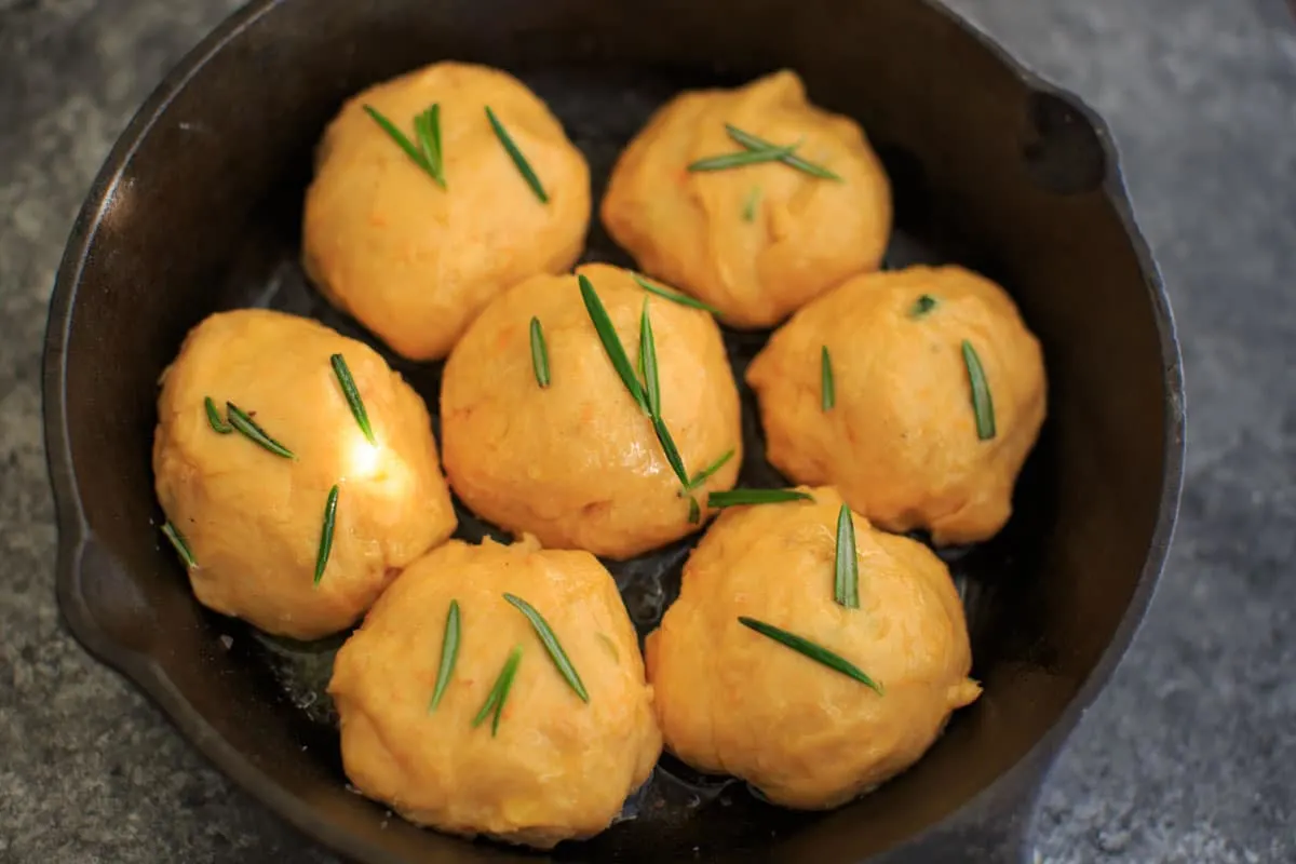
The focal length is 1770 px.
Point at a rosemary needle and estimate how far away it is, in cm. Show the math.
Location: (811, 650)
Opposite edges: (740, 616), (881, 687)
Size in the image = √((881 − 740)² + (687 − 616)²) = 158 px
Physical size ≈ 3.1 cm
Depth = focal length × physical size / size in the image = 1770 × 3.1 / 158 = 34.7 cm
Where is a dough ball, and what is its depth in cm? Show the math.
Location: (539, 710)
Opposite edges: (337, 658), (659, 739)
Size in the image = √((659 − 337)² + (739 − 658)²) = 332 px
Physical size ≈ 6.5 cm
Depth = focal length × physical size / size in the image = 1770 × 6.5 / 332 = 34.7 cm
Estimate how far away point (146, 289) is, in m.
0.37
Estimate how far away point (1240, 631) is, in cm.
40.7
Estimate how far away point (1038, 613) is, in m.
0.38
